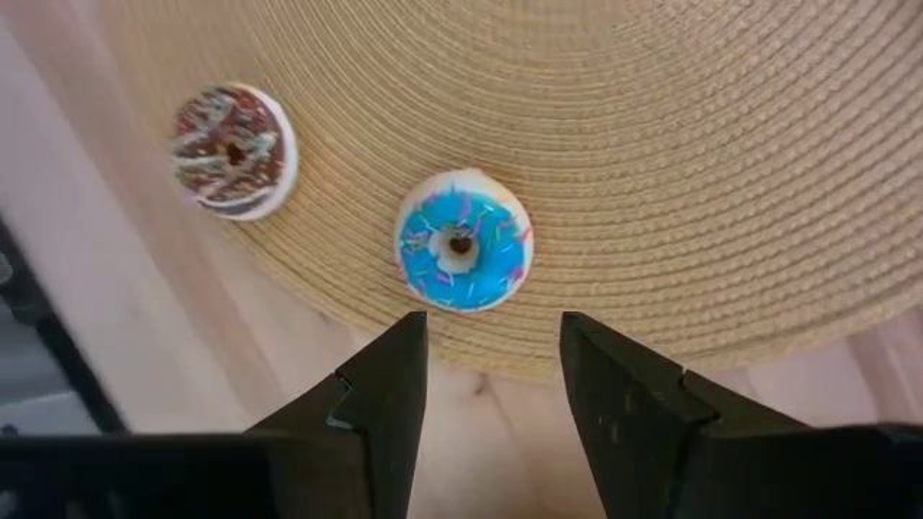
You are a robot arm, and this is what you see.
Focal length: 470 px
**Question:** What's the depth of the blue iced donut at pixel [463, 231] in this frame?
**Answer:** 16.0 cm

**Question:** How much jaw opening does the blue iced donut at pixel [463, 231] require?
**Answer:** 4.7 cm

